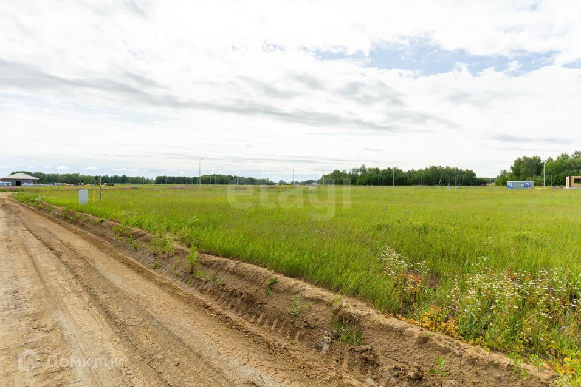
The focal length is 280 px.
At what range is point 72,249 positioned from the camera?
355 inches

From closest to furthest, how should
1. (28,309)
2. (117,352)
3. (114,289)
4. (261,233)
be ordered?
(117,352), (28,309), (114,289), (261,233)

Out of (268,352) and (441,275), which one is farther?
(441,275)

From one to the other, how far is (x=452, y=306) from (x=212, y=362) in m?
3.58

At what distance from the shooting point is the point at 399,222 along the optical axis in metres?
11.5

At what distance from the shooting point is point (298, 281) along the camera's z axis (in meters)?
5.44

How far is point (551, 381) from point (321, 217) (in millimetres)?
10020

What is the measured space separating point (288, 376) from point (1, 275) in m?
7.11

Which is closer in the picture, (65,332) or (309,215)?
(65,332)

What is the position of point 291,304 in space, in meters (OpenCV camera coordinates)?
(0.02, 1.92, 4.84)

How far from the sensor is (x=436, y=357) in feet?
11.1

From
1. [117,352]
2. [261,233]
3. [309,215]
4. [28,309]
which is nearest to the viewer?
[117,352]

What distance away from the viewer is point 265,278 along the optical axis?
561 cm

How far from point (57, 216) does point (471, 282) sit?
21767mm

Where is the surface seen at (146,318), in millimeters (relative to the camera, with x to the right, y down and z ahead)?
(-2317, 2031, 4535)

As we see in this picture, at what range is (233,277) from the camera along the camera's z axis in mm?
6022

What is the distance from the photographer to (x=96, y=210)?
16.2 metres

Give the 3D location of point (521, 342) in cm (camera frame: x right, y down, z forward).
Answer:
(279, 181, 341)

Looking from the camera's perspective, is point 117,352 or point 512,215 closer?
point 117,352

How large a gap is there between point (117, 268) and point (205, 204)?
11.5 meters

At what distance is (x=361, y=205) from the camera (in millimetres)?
19275

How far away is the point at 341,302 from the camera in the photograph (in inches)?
178

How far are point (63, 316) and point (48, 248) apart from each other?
613cm
